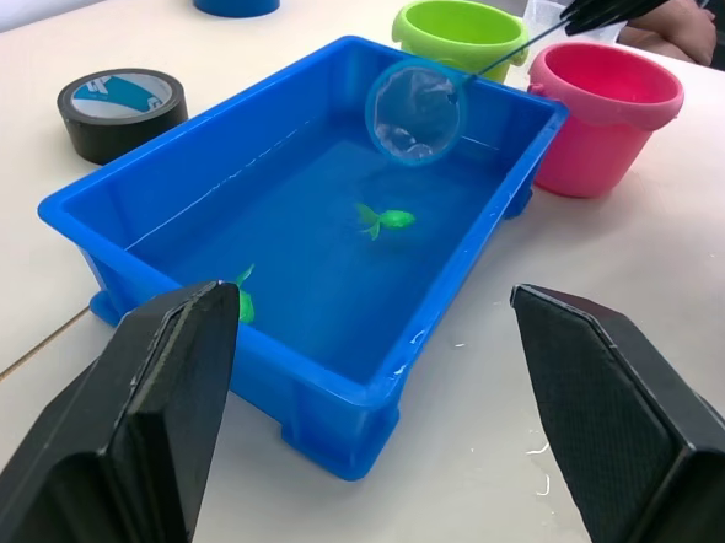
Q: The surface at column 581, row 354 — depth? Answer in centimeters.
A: Somewhere near 7.3 cm.
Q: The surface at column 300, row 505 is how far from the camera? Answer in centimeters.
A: Around 19.3 cm.
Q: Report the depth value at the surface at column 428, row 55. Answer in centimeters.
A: 35.0 cm from the camera.
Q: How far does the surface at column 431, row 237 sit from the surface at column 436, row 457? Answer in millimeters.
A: Somewhere around 141 mm.
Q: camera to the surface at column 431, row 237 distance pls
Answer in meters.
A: Looks like 0.307 m.
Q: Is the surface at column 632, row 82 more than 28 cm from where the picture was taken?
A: yep
